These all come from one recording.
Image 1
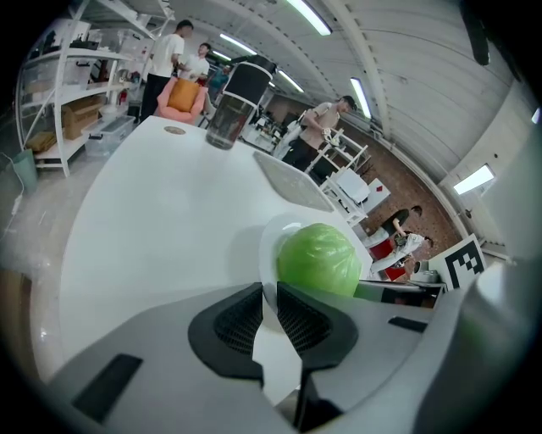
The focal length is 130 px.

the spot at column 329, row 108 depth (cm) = 135
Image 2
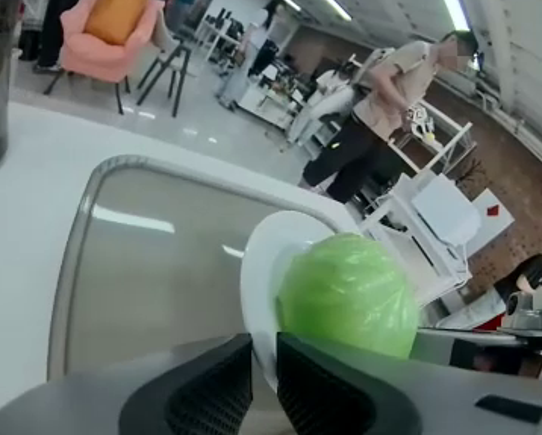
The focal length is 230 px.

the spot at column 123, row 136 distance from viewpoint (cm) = 23
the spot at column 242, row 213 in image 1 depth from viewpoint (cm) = 20
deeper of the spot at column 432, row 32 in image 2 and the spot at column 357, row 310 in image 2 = spot at column 432, row 32 in image 2
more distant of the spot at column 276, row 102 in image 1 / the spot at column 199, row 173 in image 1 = spot at column 276, row 102 in image 1
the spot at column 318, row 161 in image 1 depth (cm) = 350
